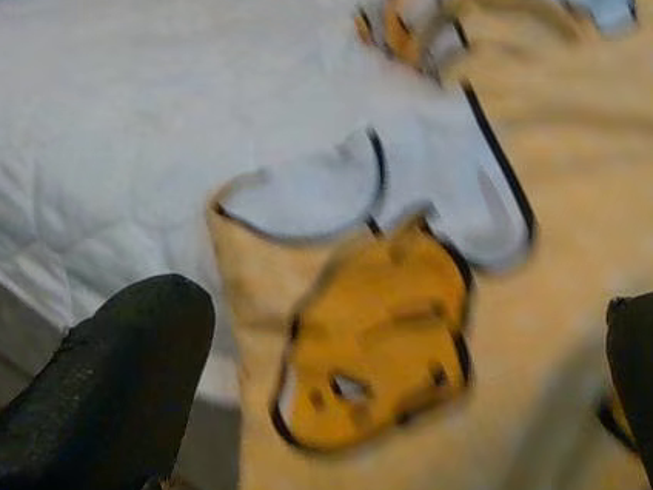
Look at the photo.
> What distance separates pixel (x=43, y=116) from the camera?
About 66.8 cm
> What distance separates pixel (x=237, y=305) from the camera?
About 38.4 cm
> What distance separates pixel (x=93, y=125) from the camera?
About 63.3 cm
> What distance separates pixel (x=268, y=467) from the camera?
About 31.0 cm
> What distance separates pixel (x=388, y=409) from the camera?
About 29.4 cm
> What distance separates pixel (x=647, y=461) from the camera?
About 8.6 cm
